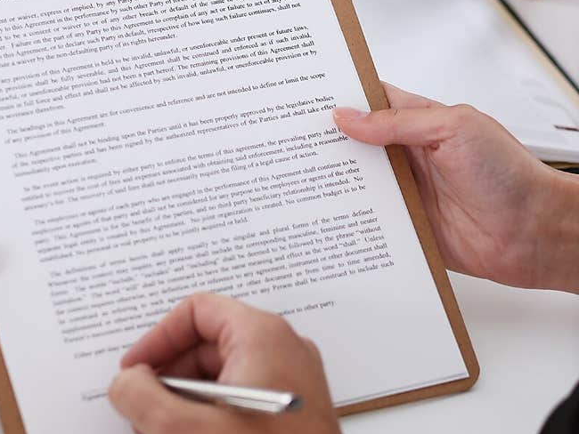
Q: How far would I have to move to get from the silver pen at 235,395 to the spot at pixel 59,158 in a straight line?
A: Going straight from the silver pen at 235,395 to the spot at pixel 59,158 covers 0.154 m.
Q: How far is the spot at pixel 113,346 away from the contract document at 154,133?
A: As the crow flies, the spot at pixel 113,346 to the contract document at 154,133 is 0.107 m.
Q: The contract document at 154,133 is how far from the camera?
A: Along the camera's viewing axis, the contract document at 154,133 is 0.889 m out.
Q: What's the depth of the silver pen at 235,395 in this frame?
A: The range from the camera to the silver pen at 235,395 is 0.793 m.
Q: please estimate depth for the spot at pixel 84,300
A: The range from the camera to the spot at pixel 84,300 is 0.858 m.
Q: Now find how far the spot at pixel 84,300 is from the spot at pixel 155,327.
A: The vector from the spot at pixel 155,327 to the spot at pixel 84,300 has a length of 0.038 m.
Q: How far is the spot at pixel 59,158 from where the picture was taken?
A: The image puts the spot at pixel 59,158 at a depth of 0.877 m.
